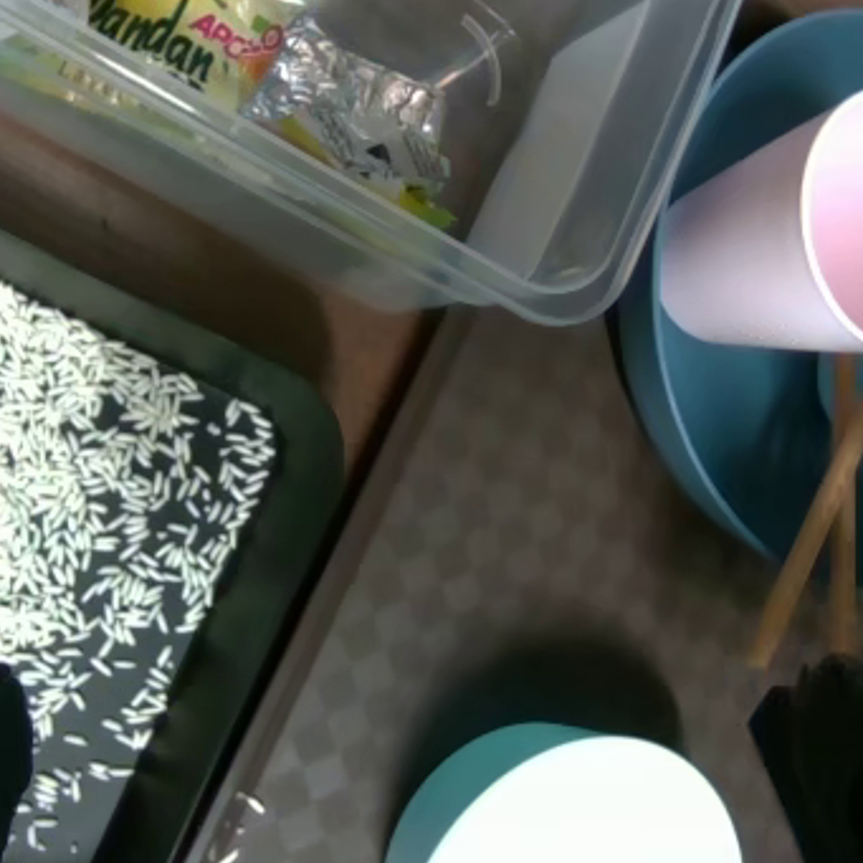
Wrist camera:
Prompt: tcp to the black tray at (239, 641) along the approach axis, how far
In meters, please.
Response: 0.12 m

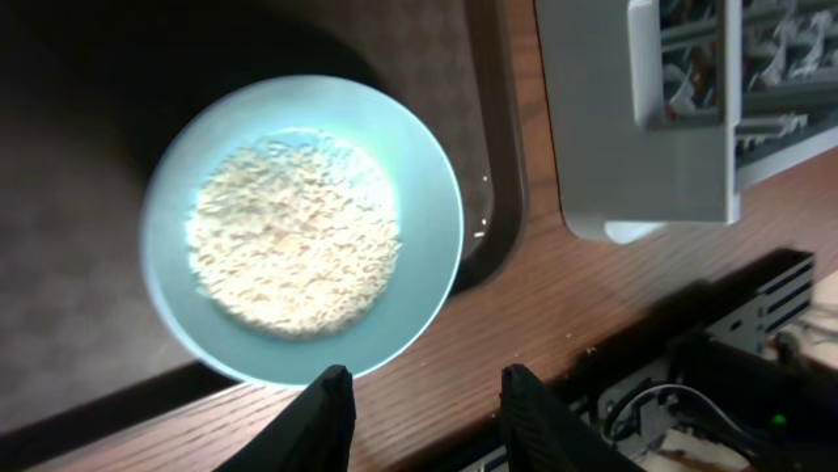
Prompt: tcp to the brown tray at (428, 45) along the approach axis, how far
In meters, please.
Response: 0.16 m

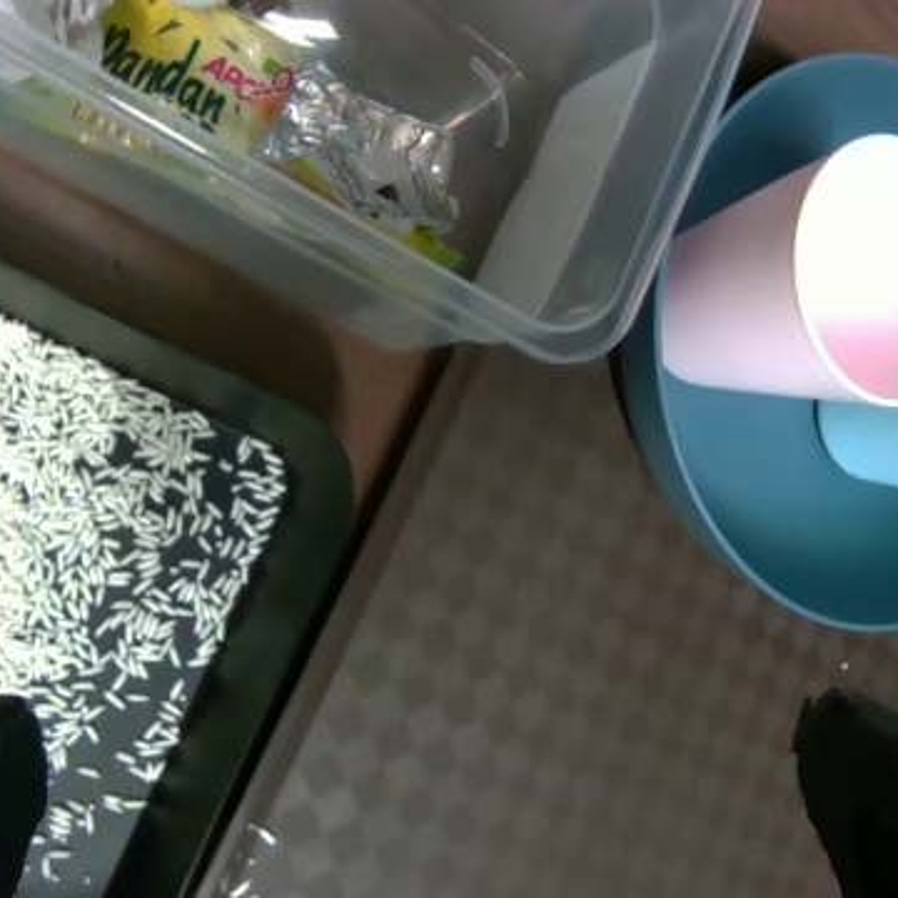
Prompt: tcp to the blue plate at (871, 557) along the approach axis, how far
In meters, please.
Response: 0.20 m

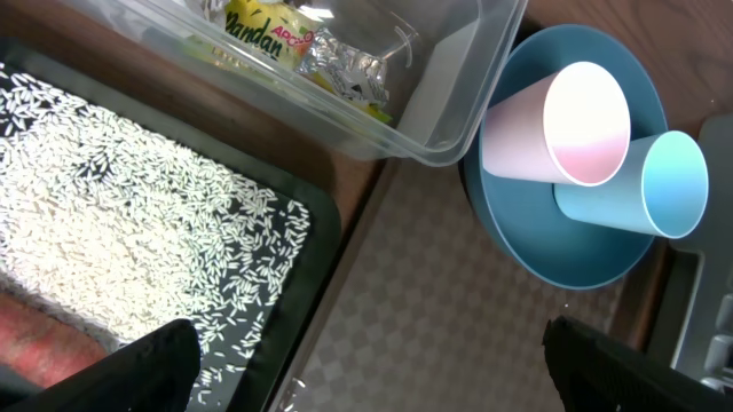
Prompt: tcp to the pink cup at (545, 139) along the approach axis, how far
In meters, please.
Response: 0.15 m

